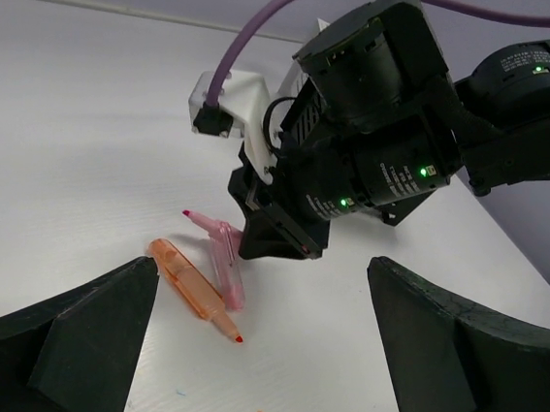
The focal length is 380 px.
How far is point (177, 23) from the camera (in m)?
0.600
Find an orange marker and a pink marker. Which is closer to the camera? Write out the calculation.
Orange marker: at (175, 268), depth ≈ 33.0 cm
Pink marker: at (225, 237), depth ≈ 36.9 cm
Compare the depths: 33.0 < 36.9
Answer: orange marker
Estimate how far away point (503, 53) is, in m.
0.224
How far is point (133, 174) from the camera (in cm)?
38.3
